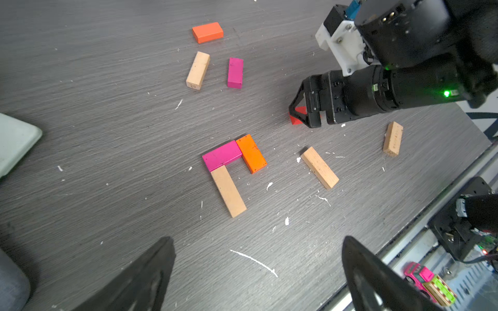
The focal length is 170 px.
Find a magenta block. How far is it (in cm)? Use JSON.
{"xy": [225, 153], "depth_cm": 28.9}
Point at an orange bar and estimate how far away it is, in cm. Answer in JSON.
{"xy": [255, 161], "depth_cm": 29.5}
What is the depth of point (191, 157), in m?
0.291
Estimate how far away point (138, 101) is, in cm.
30.8
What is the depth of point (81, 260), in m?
0.218
